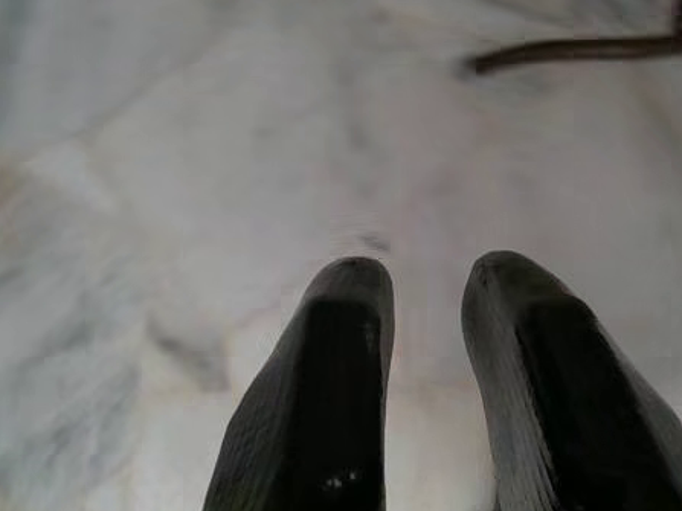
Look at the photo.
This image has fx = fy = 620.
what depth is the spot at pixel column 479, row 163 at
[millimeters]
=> 771 mm
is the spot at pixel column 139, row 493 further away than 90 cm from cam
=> No
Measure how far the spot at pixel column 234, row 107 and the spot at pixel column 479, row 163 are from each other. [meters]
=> 0.328 m
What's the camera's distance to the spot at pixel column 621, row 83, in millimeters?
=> 764 mm
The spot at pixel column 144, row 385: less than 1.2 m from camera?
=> Yes
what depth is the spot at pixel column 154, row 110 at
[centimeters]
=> 83.5 cm
